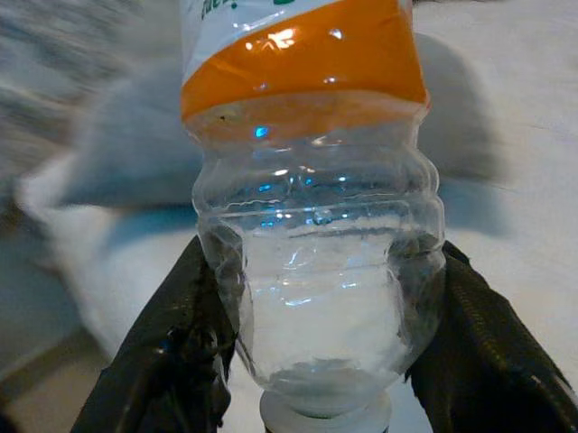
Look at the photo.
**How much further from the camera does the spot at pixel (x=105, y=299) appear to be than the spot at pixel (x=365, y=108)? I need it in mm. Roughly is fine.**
~314 mm.

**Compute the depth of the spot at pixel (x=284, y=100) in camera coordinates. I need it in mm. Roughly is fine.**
~63 mm.

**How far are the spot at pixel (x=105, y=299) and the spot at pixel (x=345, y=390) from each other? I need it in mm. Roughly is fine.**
~372 mm.

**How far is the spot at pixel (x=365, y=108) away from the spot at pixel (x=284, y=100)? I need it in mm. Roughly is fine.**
~14 mm.

